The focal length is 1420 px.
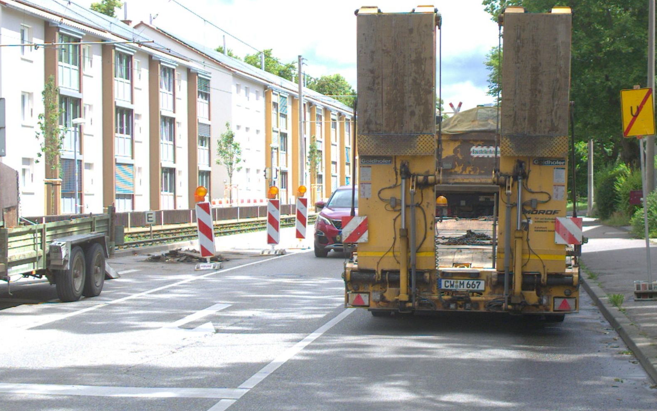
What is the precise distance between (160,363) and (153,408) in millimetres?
2569

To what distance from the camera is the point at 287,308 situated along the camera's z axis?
61.5ft

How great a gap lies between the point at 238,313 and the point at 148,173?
5405 cm

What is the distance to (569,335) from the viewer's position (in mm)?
15005

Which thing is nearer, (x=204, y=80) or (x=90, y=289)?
(x=90, y=289)

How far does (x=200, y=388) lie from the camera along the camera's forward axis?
11151 mm

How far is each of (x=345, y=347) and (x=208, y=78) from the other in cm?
6615

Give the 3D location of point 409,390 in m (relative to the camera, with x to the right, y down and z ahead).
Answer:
(0.63, 1.45, 11.21)

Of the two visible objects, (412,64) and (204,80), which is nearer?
(412,64)

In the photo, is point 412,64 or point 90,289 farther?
point 90,289

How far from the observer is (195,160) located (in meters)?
78.6

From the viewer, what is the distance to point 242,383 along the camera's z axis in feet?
37.9

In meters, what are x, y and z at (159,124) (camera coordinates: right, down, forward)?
(-8.57, -4.09, 72.12)

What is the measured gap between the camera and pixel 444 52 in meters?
14.8

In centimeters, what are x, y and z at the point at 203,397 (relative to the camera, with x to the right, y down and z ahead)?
(-94, 143, 1070)

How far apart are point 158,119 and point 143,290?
51158 millimetres

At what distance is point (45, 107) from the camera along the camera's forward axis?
57.6 m

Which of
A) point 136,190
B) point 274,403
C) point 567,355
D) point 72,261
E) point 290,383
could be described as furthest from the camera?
point 136,190

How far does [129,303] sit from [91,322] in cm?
262

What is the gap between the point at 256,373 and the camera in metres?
12.1

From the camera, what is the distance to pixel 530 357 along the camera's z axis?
13588mm

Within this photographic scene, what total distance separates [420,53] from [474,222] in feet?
28.1

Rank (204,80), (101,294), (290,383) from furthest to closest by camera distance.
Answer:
1. (204,80)
2. (101,294)
3. (290,383)
